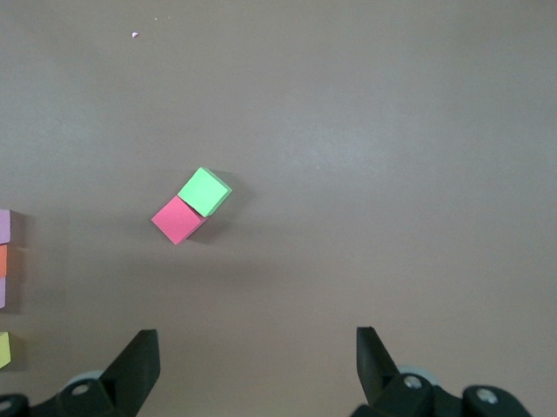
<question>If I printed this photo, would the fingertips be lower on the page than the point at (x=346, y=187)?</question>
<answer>Yes.</answer>
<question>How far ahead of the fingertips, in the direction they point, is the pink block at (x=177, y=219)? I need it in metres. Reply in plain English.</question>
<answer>The approach depth from the fingertips to the pink block at (x=177, y=219) is about 0.391 m.</answer>
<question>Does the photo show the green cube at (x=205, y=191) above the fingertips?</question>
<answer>Yes.</answer>
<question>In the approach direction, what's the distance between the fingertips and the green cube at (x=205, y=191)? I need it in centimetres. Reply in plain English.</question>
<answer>Ignoring sideways offset, the green cube at (x=205, y=191) is ahead of the fingertips along the gripper's pointing direction by 39.0 cm.</answer>
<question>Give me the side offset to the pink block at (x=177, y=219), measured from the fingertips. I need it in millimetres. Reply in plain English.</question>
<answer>The left/right gap between the gripper fingers and the pink block at (x=177, y=219) measures 155 mm to the left.</answer>
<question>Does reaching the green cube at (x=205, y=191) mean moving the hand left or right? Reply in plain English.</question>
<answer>Horizontally, the green cube at (x=205, y=191) is offset from the gripper to the left.</answer>
